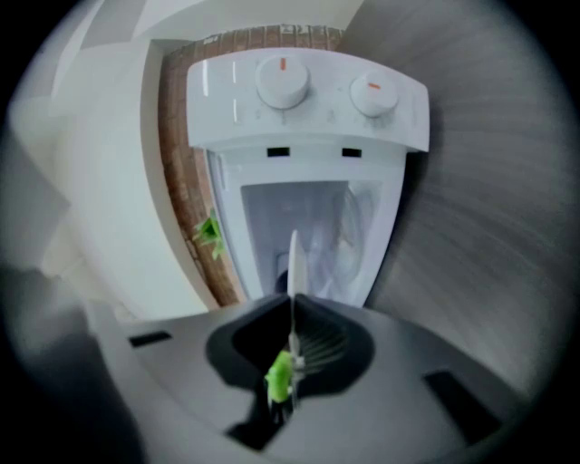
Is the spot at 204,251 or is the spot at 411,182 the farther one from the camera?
spot at 204,251
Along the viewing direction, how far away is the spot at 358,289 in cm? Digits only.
24
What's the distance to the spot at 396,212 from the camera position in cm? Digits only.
17
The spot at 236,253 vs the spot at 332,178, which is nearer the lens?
spot at 332,178
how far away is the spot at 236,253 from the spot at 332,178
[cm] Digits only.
15
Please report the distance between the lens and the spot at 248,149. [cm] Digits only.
12
